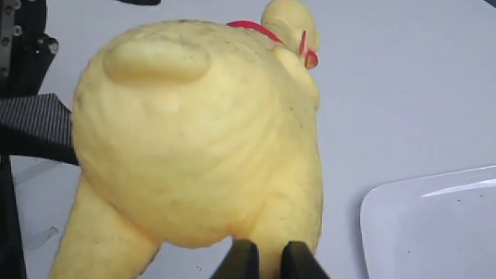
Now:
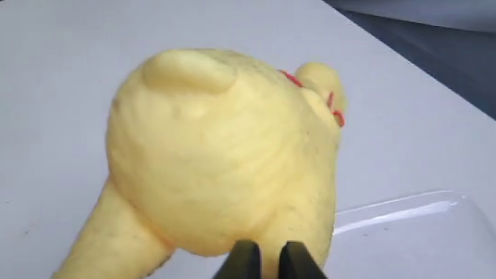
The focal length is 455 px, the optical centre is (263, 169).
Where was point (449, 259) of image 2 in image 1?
out of view
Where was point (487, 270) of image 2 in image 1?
out of view
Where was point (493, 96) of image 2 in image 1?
out of view
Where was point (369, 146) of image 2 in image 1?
[465, 112]
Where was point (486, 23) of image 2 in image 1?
out of view
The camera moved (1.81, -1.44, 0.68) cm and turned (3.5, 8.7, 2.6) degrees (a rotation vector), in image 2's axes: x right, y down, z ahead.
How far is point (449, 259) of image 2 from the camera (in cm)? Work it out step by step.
In image 1: out of view, so can't triangulate
Depth ≈ 47.1 cm
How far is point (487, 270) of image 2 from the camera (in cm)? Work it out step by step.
In image 1: out of view, so can't triangulate
Depth ≈ 46.1 cm
